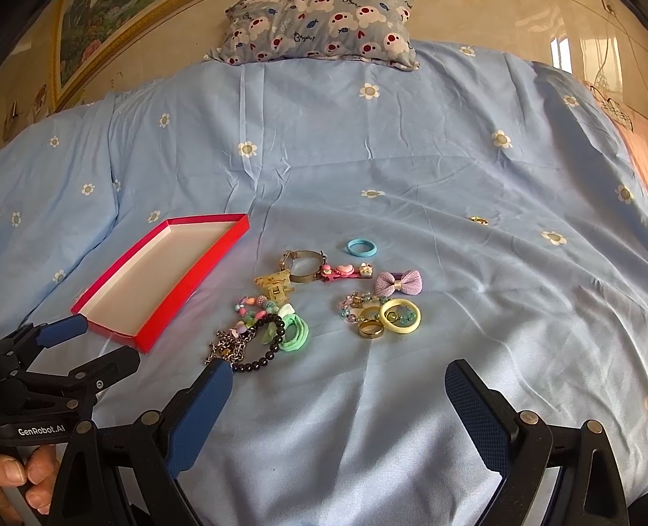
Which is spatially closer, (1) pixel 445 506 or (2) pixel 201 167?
(1) pixel 445 506

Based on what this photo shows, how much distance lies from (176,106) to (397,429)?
0.861 meters

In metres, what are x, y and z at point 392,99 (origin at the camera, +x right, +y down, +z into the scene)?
(0.154, -0.388, 0.543)

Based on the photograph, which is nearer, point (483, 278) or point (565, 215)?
point (483, 278)

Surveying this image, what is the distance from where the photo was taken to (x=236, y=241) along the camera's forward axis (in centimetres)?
42.2

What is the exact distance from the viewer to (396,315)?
0.787ft

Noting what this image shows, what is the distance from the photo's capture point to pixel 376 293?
10.99 inches

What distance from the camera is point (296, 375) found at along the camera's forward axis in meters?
0.194

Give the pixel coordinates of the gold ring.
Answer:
(370, 328)

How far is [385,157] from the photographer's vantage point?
550mm

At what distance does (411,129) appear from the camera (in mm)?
535

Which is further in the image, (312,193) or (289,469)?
(312,193)

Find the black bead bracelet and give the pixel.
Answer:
(267, 356)

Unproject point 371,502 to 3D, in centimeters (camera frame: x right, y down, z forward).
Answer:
(2.5, 13.2, 10.4)

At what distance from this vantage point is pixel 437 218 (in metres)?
0.376

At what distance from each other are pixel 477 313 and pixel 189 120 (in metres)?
0.779

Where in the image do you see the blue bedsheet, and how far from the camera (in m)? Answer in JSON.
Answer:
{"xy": [420, 167], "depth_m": 0.516}

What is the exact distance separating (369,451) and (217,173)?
2.176ft

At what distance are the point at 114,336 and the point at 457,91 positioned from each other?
0.784 metres

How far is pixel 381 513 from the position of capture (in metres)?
0.099
